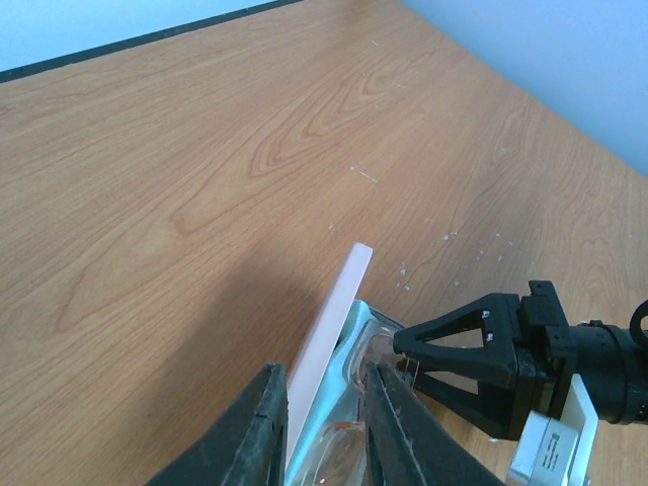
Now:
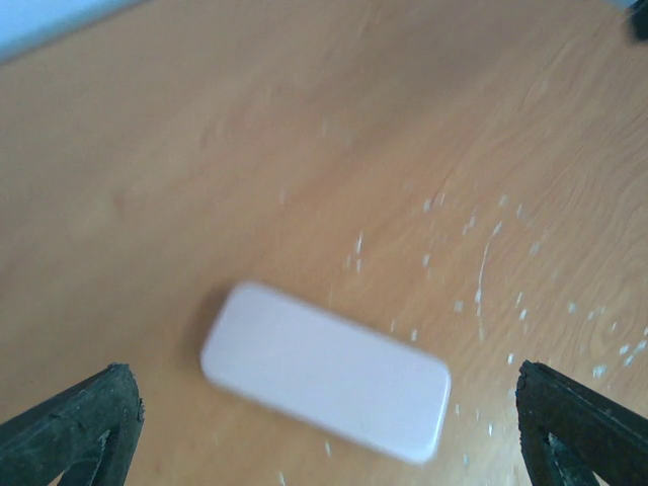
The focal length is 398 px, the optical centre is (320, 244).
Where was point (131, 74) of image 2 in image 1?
[168, 109]
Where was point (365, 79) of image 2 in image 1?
[373, 131]
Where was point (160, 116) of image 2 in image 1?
[205, 150]
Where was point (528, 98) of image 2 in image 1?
[492, 156]
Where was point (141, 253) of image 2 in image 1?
[213, 281]
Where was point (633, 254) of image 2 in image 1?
[590, 277]
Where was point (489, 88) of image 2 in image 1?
[465, 146]
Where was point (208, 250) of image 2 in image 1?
[277, 277]
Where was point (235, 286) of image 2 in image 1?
[309, 310]
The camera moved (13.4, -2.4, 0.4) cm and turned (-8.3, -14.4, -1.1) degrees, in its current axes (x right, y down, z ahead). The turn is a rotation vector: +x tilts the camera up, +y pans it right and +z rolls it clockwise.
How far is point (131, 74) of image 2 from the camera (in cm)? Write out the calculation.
Same point in image 1: (168, 109)
Lens distortion: small
With the camera's turn undone = (168, 109) rotated by (8.3, 14.4, 1.1) degrees = (272, 50)
Parallax in x = 272 - 131 = 141 px
Pixels from centre = 272 - 320 = -48 px
Depth = (focal length * move right - pixels from centre * move ahead) / parallax = (398 * 13.4 - (-48) * 0.4) / 141 = (5333.2 - (-19.2)) / 141 = 5352.4 / 141 = 38.0 cm
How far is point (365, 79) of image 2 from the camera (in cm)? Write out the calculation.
Same point in image 1: (373, 131)
Lens distortion: small
With the camera's turn undone = (373, 131) rotated by (8.3, 14.4, 1.1) degrees = (490, 57)
Parallax in x = 490 - 365 = 125 px
Pixels from centre = 490 - 320 = 170 px
Depth = (focal length * move right - pixels from centre * move ahead) / parallax = (398 * 13.4 - 170 * 0.4) / 125 = (5333.2 - 68) / 125 = 5265.2 / 125 = 42.1 cm
